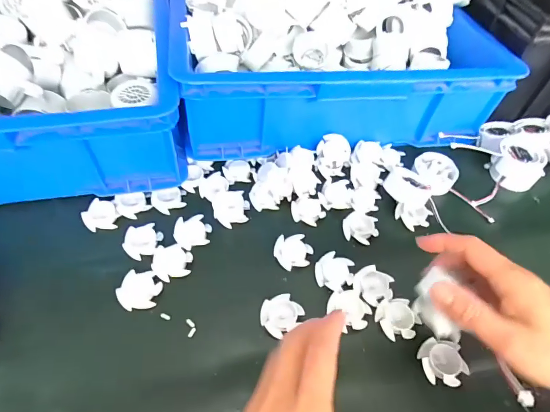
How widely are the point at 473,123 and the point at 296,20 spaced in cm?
28.3

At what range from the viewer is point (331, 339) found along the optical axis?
232 mm

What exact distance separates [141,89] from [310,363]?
383 mm

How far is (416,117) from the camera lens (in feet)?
1.686

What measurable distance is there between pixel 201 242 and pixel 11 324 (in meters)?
0.191

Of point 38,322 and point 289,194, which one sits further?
point 289,194

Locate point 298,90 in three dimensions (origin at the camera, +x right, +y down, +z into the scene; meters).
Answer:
(0.026, -0.128, 0.401)

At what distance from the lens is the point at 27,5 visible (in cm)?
50.0

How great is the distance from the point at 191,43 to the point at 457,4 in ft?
1.231

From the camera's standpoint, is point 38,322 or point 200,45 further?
point 200,45

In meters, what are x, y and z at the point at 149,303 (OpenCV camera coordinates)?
(-0.124, 0.096, 0.359)

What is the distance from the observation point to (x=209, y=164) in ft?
1.565

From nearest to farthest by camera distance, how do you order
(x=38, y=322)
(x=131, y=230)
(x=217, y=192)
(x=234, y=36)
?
(x=38, y=322) → (x=131, y=230) → (x=217, y=192) → (x=234, y=36)

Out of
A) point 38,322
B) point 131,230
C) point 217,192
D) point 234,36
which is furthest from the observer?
point 234,36

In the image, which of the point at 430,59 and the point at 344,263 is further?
the point at 430,59

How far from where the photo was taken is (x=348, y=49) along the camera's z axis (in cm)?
55.0

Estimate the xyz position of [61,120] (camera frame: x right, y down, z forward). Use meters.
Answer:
(-0.201, -0.080, 0.341)

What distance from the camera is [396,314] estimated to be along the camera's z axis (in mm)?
355

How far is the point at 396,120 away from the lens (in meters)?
0.520

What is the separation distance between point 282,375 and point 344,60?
48.5 cm

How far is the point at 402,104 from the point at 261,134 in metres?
0.216

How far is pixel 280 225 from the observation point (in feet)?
1.421

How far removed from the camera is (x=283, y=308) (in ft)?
1.161
